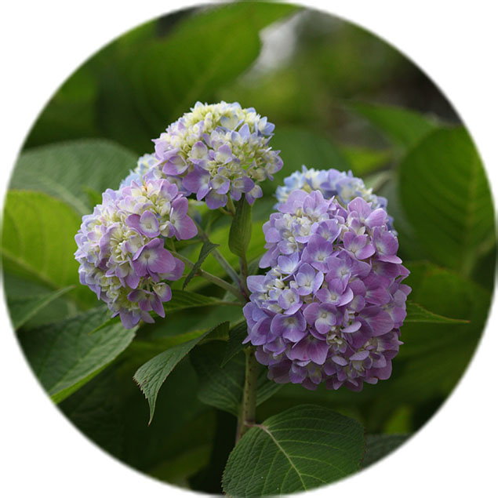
Measured from the camera, the dark green leaf located at (x=74, y=170) is 81.0 cm away.
The vector from the dark green leaf located at (x=74, y=170) to the thick flower stem located at (x=248, y=395) has a length of 32.4 cm.
Measured across, the thick flower stem located at (x=248, y=395) comes to 0.8 cm.
